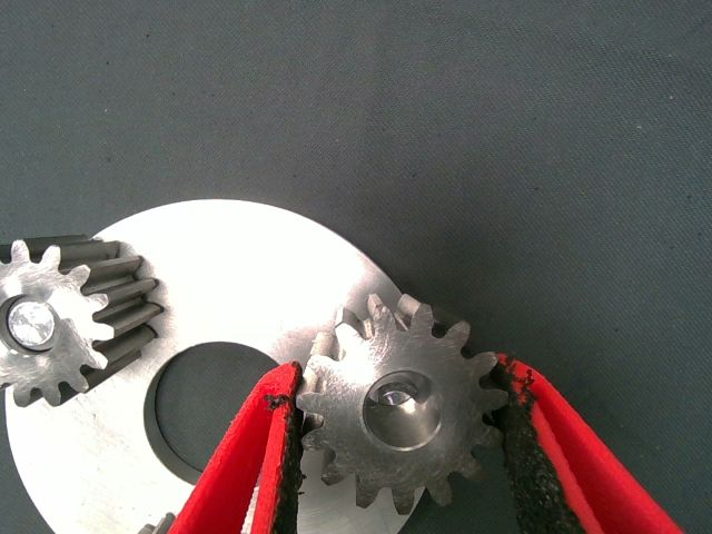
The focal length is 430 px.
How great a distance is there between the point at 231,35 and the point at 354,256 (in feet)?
0.254

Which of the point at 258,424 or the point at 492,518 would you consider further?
the point at 492,518

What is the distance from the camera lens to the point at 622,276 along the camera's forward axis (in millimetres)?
139

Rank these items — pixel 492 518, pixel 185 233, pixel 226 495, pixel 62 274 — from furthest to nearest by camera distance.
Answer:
pixel 492 518, pixel 185 233, pixel 62 274, pixel 226 495

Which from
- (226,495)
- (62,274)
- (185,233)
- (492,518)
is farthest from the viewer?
(492,518)

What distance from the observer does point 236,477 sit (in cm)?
7.0

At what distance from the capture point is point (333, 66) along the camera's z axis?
0.428ft

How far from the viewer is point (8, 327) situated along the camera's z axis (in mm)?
105

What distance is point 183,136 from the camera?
131 mm

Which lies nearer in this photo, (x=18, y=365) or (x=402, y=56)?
(x=18, y=365)

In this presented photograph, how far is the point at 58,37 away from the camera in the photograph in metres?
0.129

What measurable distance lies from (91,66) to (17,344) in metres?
0.084

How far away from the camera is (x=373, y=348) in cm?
8.0

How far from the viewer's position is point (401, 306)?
9.3 cm

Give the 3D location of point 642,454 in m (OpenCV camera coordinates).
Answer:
(0.097, 0.067, 0.147)

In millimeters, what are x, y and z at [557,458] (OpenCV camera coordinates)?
(32, 32, 69)

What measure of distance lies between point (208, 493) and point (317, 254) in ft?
0.253

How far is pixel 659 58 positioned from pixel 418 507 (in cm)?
16.7

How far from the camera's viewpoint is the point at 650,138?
13.4 centimetres

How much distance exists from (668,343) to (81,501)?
201 mm

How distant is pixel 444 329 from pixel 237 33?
0.357 ft

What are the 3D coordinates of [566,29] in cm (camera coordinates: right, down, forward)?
(6.3, -7.2, 13.1)
